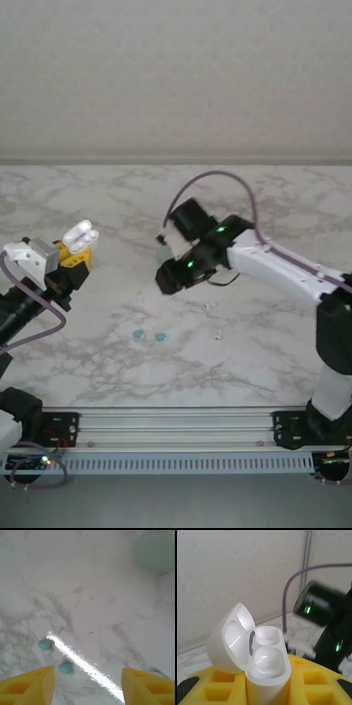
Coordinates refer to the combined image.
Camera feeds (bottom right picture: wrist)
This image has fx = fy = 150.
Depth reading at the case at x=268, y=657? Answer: 7.4 cm.
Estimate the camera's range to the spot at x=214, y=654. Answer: 6.3 cm.
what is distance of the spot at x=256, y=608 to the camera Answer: 81.3 cm.
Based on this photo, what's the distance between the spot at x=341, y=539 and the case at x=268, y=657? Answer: 86.1 cm.
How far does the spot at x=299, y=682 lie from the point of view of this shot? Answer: 6.1 cm.
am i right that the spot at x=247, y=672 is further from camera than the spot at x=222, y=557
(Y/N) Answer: N.
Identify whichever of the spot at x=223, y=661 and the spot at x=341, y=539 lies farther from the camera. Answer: The spot at x=341, y=539.
